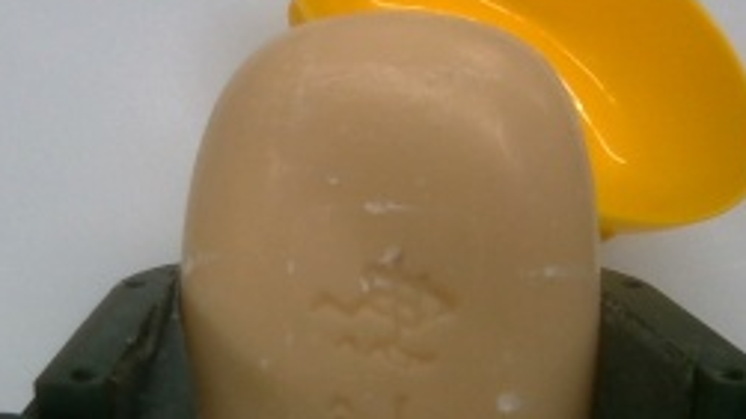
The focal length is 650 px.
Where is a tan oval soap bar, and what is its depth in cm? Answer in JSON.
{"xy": [390, 260], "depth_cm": 7.5}
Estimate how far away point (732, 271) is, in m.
0.191
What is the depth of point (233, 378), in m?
0.079
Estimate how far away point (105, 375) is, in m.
0.066
